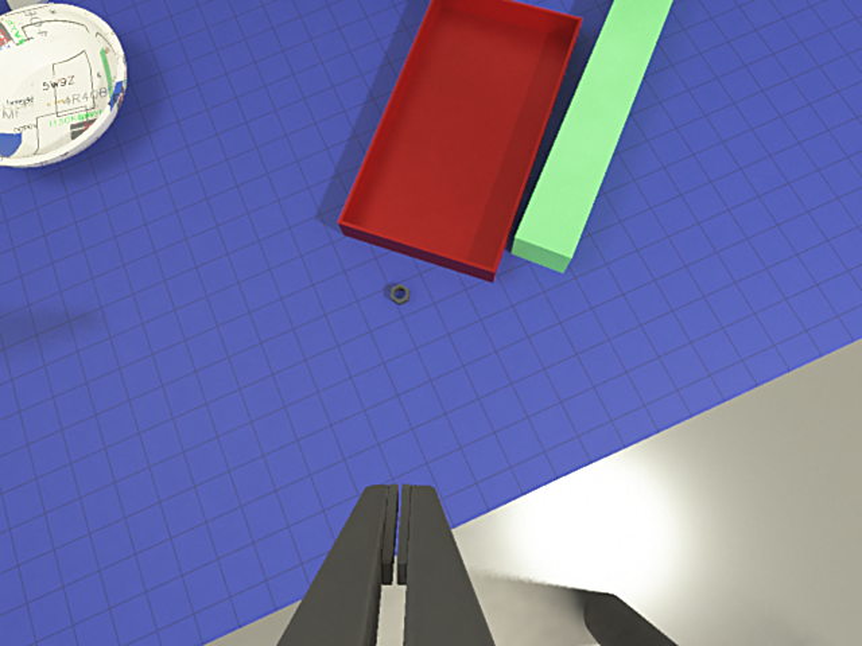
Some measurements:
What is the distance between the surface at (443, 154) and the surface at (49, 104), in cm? Roughly 24 cm.
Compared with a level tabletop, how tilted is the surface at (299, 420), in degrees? Roughly 0 degrees.
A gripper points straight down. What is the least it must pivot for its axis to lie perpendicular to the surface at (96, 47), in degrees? Roughly 43 degrees.
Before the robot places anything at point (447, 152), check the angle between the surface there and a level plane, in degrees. Roughly 0 degrees.
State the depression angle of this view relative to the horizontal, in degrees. Roughly 76 degrees.
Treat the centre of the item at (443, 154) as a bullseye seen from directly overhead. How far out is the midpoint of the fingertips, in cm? Roughly 20 cm.
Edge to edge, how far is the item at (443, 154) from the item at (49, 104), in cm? Roughly 14 cm.
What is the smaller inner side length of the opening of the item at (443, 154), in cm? Roughly 8 cm.
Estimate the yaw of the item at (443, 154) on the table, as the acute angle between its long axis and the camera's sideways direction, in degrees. Roughly 70 degrees.
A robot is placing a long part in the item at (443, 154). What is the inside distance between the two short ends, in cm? Roughly 16 cm.
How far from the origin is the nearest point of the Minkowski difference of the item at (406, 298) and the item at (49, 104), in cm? Roughly 18 cm.
